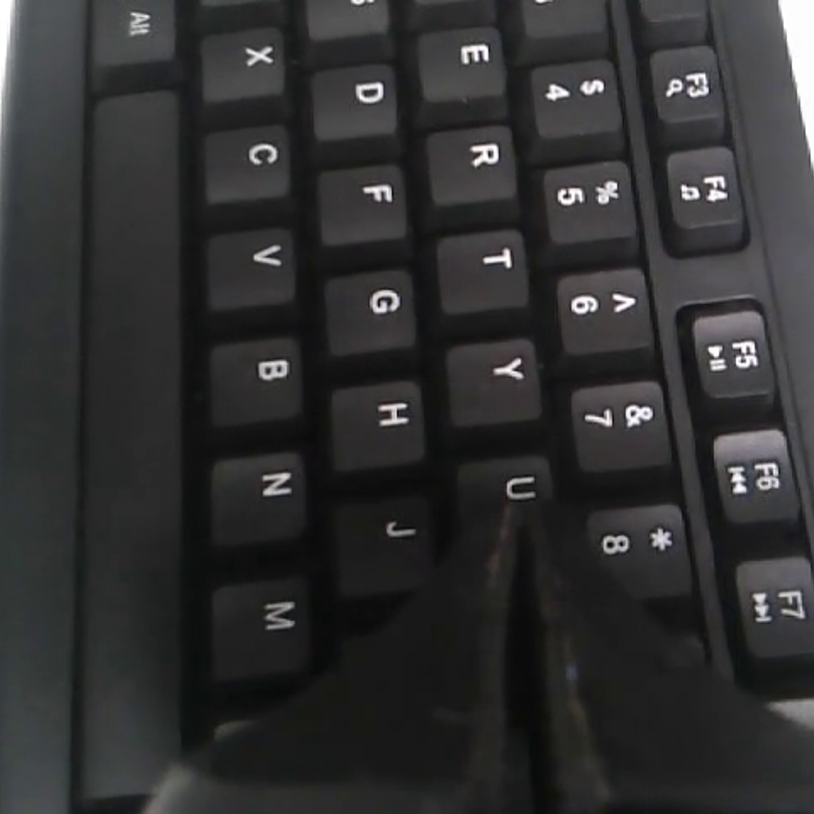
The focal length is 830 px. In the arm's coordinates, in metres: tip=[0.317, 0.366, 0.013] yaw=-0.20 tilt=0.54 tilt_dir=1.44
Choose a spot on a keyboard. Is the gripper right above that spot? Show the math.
Keyboard: at (360, 275)
Where the gripper would land: (521, 605)
Error right in the picture ≈ -0.027 m
Error up in the picture ≈ 0.052 m
Picture right, in the arm's axes = (cos(yaw), sin(yaw)) = (cos(-0.20), sin(-0.20)) = (0.980, -0.199)
Picture up, in the arm's axes = (-sin(yaw), cos(yaw)) = (0.199, 0.980)
Move = error right × picture right + error up × picture up = -0.027 × (0.980, -0.199) + 0.052 × (0.199, 0.980) = (-0.016, 0.056) m
New position = tip + move = (0.317, 0.366) + (-0.016, 0.056) = (0.301, 0.422) m
Length of the move = √((-0.016)² + 0.056²) = 0.058 m
Lined up (within 0.02 m)? 0.058 ≥ 0.02, so no
